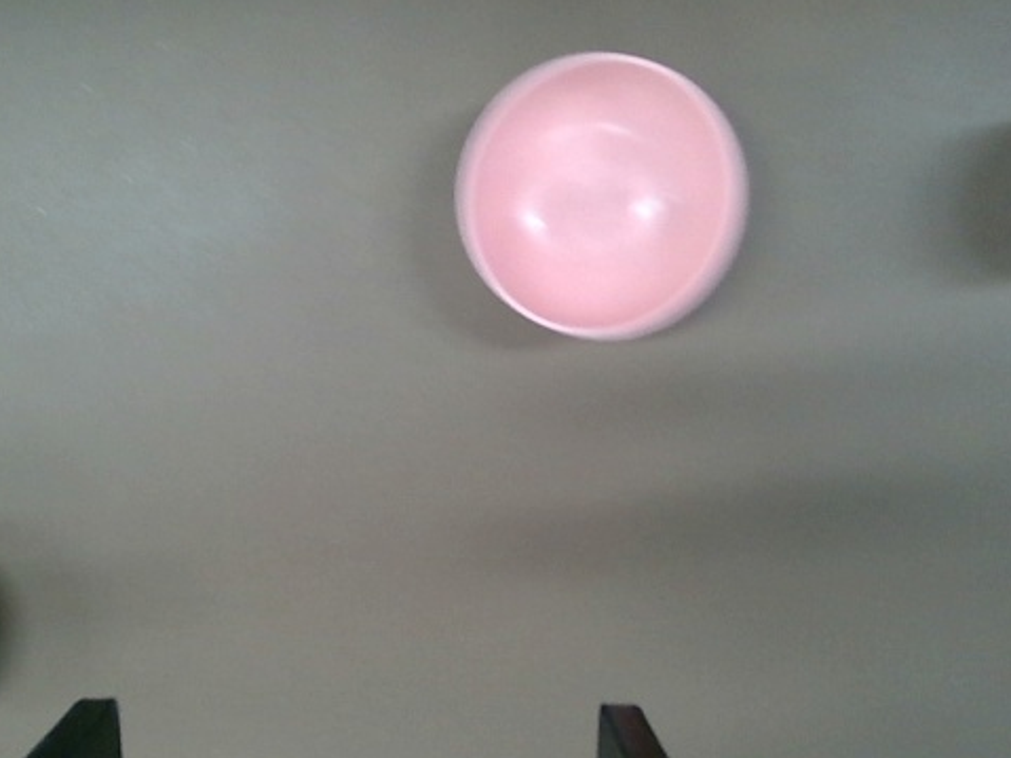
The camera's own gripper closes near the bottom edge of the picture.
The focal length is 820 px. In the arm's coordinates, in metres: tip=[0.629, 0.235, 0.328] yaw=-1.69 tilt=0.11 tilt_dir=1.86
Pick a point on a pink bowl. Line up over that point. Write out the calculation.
Pink bowl: pixel (600, 169)
Spot straight below the gripper: (454, 438)
Offset right in the picture ~ 0.080 m
Offset up in the picture ~ 0.150 m
Picture right, in the arm's axes = (cos(yaw), sin(yaw)) = (cos(-1.69), sin(-1.69)) = (-0.119, -0.993)
Picture up, in the arm's axes = (-sin(yaw), cos(yaw)) = (0.993, -0.119)
Move = offset right * picture right + offset up * picture up = 0.080 * (-0.119, -0.993) + 0.150 * (0.993, -0.119) = (0.139, -0.097) m
New position = tip + move = (0.629, 0.235) + (0.139, -0.097) = (0.768, 0.138) m
Distance to move = sqrt(0.139**2 + (-0.097)**2) = 0.169 m
Already lined up (within 0.02 m)? 0.169 >= 0.02, so no
